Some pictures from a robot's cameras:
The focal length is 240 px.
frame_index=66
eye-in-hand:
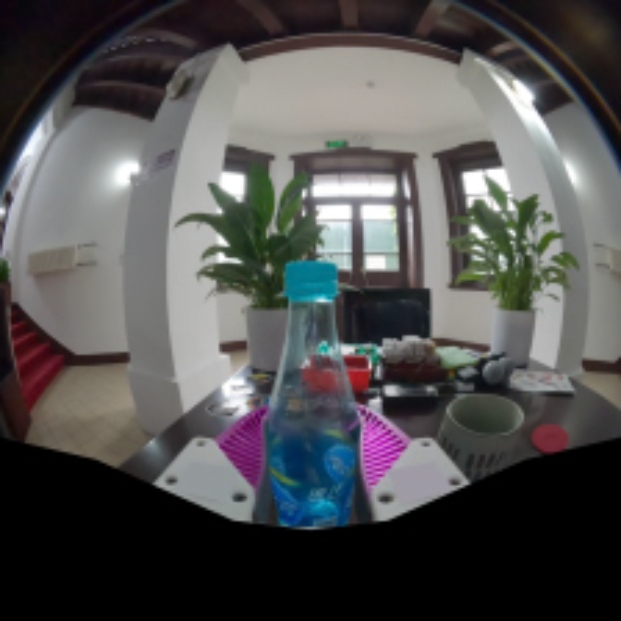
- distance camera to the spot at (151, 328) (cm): 107.3
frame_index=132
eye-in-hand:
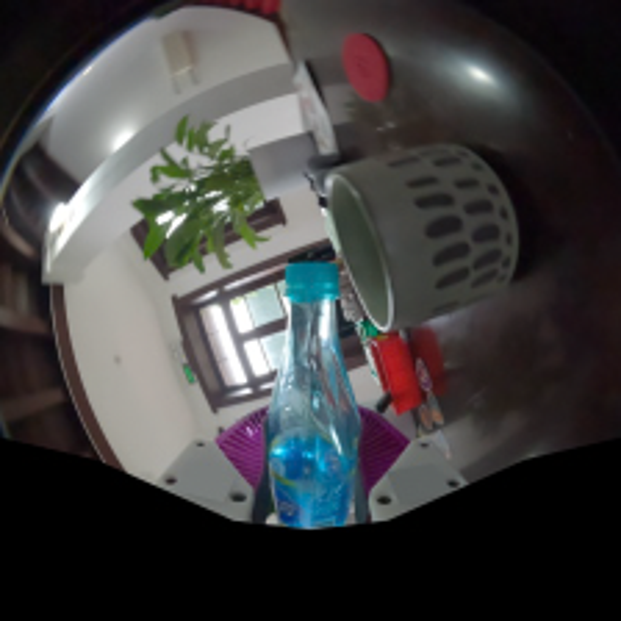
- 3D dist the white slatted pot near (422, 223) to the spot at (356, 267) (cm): 8.4
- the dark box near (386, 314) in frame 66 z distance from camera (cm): 100.4
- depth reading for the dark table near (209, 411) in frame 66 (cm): 36.6
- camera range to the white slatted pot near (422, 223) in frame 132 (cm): 9.5
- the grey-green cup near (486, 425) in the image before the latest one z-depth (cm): 20.4
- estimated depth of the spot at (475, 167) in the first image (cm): 246.6
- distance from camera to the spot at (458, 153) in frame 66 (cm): 246.9
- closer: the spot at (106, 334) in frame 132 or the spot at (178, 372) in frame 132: spot at (106, 334) in frame 132
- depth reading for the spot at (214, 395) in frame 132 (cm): 350.3
